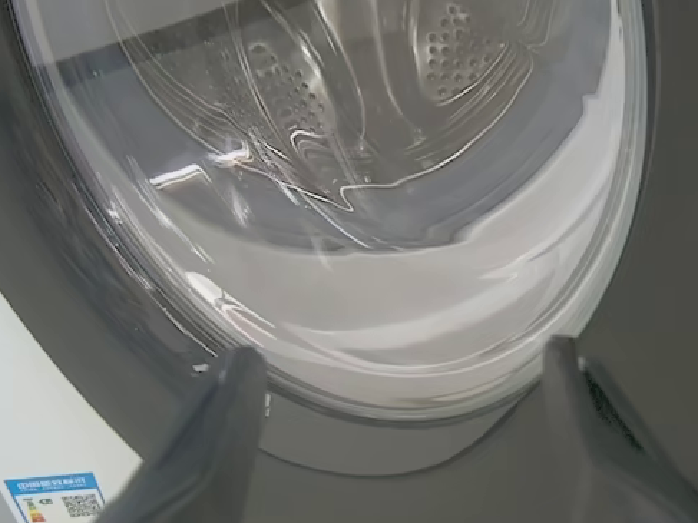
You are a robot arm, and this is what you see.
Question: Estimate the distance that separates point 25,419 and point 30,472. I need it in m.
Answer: My estimate is 0.053m.

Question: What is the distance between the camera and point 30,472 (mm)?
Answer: Maybe 540mm.

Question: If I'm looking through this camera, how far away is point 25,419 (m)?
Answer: I'd say 0.512m.

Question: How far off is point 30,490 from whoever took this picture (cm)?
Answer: About 55.0cm.

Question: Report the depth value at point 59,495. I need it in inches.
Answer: Estimated at 21.8in.

